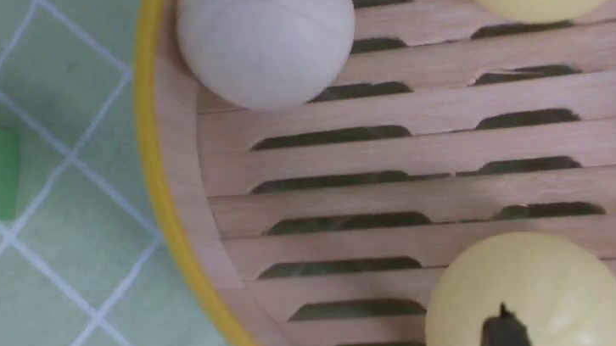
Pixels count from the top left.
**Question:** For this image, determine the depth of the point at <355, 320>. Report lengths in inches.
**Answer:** 9.3in

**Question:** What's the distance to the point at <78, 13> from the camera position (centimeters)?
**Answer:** 31.6cm

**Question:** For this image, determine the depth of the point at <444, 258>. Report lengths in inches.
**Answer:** 9.3in

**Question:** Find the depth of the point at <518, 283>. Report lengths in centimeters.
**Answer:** 19.4cm

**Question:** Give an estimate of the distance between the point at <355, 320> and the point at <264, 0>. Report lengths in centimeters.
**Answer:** 9.9cm

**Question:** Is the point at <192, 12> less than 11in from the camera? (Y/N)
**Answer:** Y

